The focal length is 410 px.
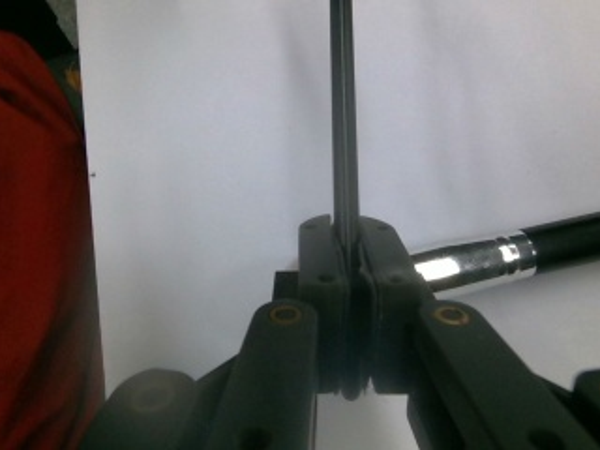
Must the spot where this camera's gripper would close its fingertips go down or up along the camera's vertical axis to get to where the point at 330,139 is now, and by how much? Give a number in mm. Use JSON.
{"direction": "up", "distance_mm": 42}

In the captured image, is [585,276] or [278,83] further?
[278,83]

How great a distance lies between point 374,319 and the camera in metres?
0.08

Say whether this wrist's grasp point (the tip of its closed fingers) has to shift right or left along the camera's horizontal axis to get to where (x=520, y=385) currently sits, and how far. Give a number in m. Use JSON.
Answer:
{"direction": "right", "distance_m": 0.020}

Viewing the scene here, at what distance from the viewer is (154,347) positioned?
160 mm

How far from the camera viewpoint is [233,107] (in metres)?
0.18

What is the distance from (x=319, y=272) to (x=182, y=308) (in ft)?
0.32

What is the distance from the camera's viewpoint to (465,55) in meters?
0.17

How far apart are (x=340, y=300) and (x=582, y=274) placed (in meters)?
0.11

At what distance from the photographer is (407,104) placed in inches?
6.71

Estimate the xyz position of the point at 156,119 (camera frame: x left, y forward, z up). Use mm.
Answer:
(65, 186, 48)

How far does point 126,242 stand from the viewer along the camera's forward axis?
17.2 centimetres

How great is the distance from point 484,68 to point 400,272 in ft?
0.43

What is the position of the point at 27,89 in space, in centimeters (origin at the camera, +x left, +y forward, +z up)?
(16.9, 25.4, 8.4)

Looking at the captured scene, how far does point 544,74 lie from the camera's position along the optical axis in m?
0.17

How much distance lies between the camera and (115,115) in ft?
0.62

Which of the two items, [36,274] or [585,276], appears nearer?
[585,276]

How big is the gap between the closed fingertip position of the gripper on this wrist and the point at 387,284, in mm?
36

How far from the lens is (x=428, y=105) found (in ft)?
0.55

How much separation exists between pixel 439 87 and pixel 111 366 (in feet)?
0.57

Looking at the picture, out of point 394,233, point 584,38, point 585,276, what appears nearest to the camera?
point 394,233

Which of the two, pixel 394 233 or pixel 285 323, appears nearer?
pixel 285 323

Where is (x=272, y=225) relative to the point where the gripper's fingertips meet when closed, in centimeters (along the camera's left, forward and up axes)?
(2.2, 5.3, 0.6)

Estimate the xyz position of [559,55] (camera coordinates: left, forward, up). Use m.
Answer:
(-0.108, 0.166, 0.071)

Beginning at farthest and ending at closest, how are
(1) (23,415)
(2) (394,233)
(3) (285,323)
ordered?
(1) (23,415), (2) (394,233), (3) (285,323)

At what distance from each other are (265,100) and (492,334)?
0.471 feet

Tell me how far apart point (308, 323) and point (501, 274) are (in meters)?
0.09
